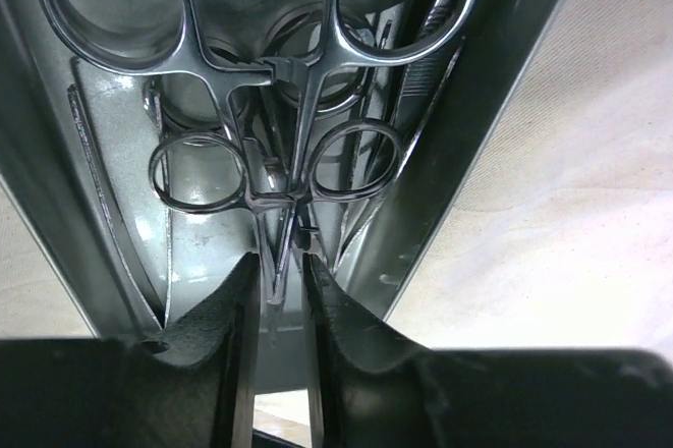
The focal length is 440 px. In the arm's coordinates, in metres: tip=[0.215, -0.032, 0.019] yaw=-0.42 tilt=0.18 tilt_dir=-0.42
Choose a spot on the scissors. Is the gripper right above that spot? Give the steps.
Scissors: at (340, 51)
Going straight down, the gripper lands at: (280, 261)
Error right in the image ≈ 0.011 m
Error up in the image ≈ 0.081 m
Image right, in the arm's axes = (cos(yaw), sin(yaw)) = (cos(-0.42), sin(-0.42)) = (0.913, -0.408)
Image up, in the arm's axes = (-sin(yaw), cos(yaw)) = (0.408, 0.913)
Move = error right × image right + error up × image up = 0.011 × (0.913, -0.408) + 0.081 × (0.408, 0.913) = (0.043, 0.069) m
Target = tip + move = (0.215, -0.032) + (0.043, 0.069) = (0.258, 0.037) m
Length of the move = √(0.043² + 0.069²) = 0.081 m
Lined up (within 0.02 m)? 0.081 ≥ 0.02, so no
